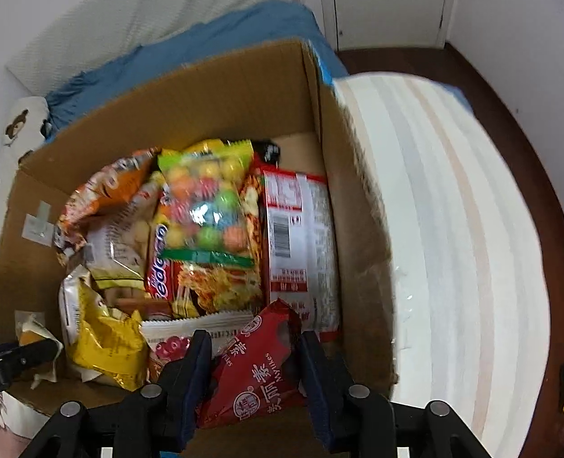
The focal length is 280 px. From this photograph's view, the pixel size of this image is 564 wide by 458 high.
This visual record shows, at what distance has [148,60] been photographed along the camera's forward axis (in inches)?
38.13

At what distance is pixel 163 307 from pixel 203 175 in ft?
0.35

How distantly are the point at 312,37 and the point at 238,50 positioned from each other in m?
0.89

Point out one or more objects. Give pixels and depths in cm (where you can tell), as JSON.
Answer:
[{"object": "white door", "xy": [386, 2]}, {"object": "bed", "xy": [458, 231], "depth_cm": 20.0}, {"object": "red packet", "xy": [256, 374], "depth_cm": 9.3}, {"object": "open cardboard box", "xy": [354, 213], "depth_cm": 14.9}, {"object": "dark wooden floor", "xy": [546, 208]}, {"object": "blue pillow", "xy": [184, 45], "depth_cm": 95.7}]

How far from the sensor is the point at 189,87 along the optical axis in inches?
7.57

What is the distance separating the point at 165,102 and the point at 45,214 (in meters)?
0.21

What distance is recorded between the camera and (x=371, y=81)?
274mm

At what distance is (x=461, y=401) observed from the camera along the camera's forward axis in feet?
0.52

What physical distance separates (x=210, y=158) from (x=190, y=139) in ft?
0.23

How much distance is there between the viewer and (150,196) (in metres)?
0.24

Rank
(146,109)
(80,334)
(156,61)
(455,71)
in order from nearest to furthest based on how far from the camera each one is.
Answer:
(80,334)
(146,109)
(156,61)
(455,71)

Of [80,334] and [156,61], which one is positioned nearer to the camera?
[80,334]

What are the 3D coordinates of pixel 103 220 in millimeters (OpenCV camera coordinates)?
(-157, -12, 212)

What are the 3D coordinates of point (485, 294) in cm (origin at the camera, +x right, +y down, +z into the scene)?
(16.9, 4.6, 17.9)

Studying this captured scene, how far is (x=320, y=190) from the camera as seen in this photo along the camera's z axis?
22.8 centimetres

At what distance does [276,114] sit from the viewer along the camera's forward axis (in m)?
0.23

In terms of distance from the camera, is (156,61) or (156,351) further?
(156,61)

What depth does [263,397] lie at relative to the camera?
0.296 feet
